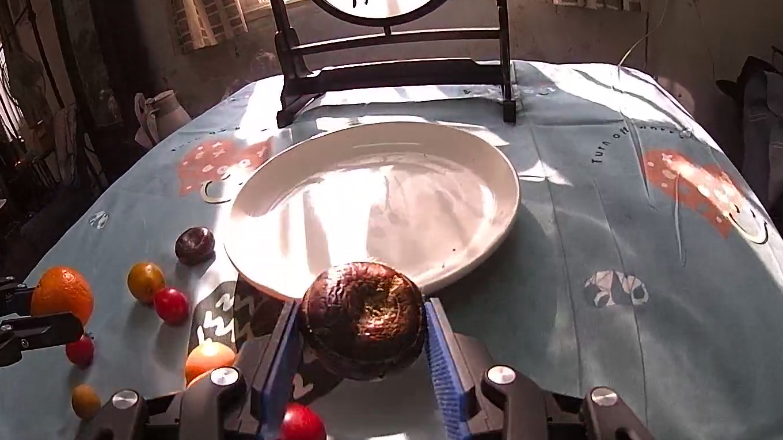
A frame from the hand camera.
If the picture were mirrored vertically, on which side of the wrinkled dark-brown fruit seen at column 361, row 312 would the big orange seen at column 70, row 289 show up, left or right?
left
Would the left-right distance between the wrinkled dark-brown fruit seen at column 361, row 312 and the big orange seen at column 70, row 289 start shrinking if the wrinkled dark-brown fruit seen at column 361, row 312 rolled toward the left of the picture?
yes
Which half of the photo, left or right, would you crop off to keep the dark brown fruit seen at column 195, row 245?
right
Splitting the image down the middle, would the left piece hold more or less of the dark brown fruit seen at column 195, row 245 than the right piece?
more
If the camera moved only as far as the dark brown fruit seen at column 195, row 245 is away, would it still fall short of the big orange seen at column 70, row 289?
no
